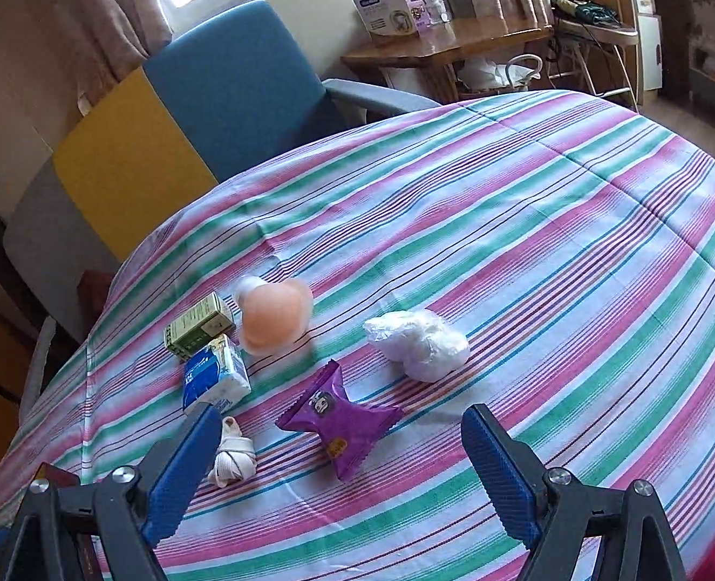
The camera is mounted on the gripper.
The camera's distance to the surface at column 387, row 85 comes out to 1047 mm.
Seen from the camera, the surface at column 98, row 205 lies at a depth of 690 mm.
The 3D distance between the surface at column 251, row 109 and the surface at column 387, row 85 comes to 572 mm.
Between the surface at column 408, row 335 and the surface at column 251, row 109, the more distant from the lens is the surface at column 251, row 109.
